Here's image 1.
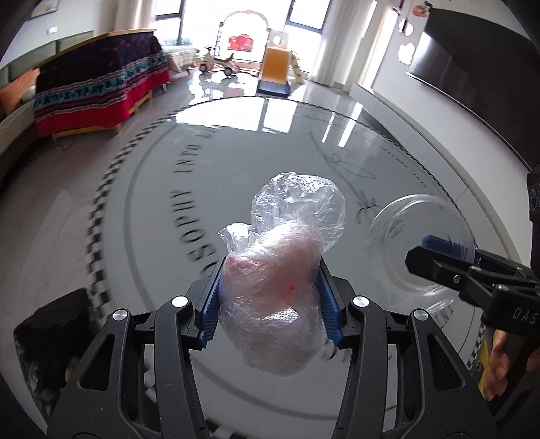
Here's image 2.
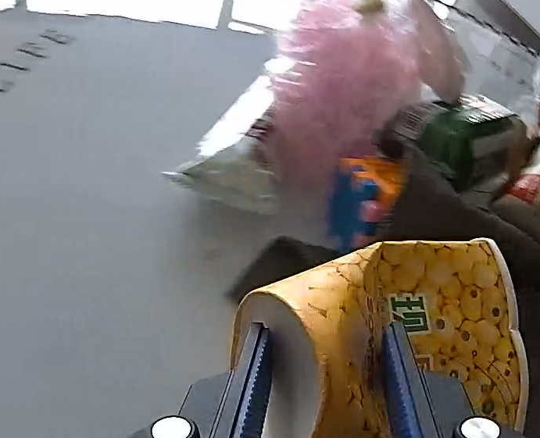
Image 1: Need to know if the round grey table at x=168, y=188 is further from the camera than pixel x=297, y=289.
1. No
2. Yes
2.
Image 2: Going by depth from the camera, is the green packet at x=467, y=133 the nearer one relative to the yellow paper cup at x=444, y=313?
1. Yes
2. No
2.
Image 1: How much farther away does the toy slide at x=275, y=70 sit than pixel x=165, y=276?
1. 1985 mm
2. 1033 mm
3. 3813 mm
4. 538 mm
1.
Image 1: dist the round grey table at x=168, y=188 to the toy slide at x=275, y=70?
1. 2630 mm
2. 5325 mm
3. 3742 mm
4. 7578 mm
1.
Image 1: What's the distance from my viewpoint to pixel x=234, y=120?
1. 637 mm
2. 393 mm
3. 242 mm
2.
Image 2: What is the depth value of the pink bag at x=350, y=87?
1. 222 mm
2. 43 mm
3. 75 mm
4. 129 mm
1.
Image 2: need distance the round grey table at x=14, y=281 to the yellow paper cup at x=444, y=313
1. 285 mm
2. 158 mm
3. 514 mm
2.
